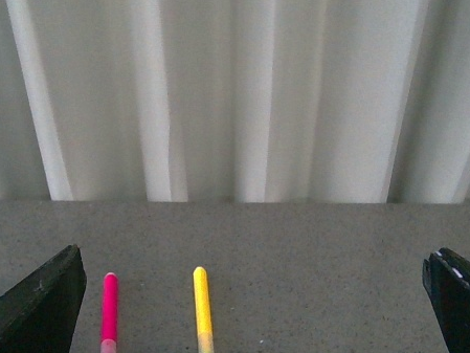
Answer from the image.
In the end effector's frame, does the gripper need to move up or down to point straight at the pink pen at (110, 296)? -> Down.
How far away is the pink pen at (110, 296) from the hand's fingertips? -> 399 mm.
